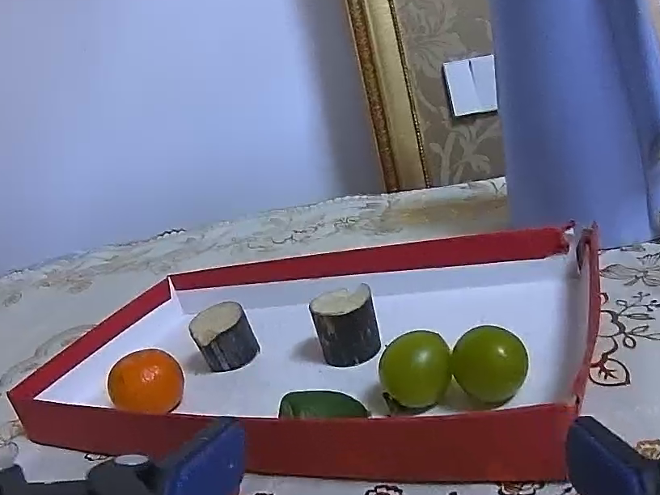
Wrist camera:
[request] To grasp the green tomato seen at (492, 364), what opening width is needed? [cm]
[reply] 3.4 centimetres
[request] Straight-line distance, the blue kettle seen at (599, 130) to the box seen at (532, 284)? [cm]
[reply] 12.3 centimetres
